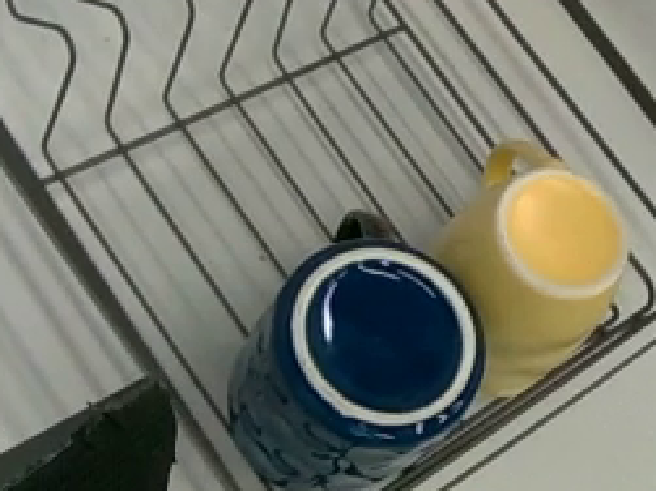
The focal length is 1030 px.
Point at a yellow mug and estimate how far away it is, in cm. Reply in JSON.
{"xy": [537, 249], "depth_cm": 39.3}
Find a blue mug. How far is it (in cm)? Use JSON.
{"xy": [356, 369], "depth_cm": 36.6}
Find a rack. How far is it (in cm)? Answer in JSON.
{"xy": [265, 56], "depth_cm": 53.2}
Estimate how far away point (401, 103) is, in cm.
54.9
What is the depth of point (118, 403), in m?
0.132
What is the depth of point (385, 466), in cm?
38.4
